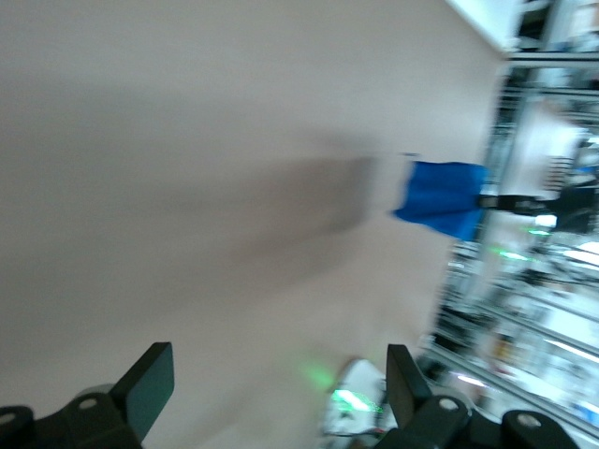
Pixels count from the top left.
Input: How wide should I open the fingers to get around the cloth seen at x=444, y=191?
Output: 118 mm
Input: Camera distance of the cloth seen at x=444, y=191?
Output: 614 mm
